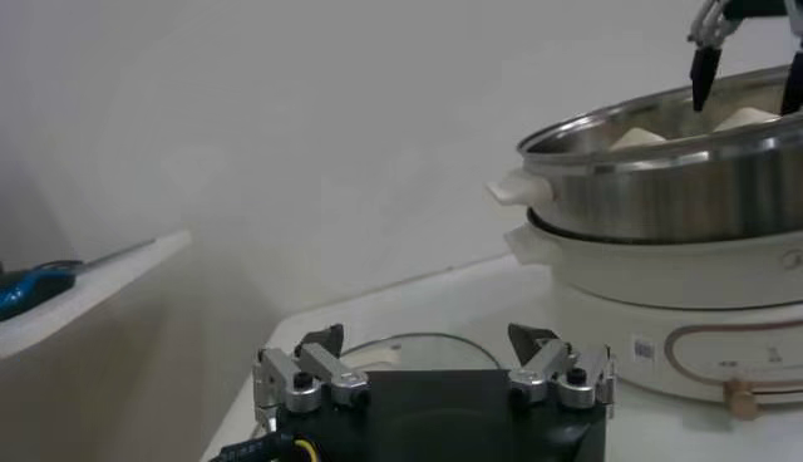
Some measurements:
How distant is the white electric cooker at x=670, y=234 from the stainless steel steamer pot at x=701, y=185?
3.9 centimeters
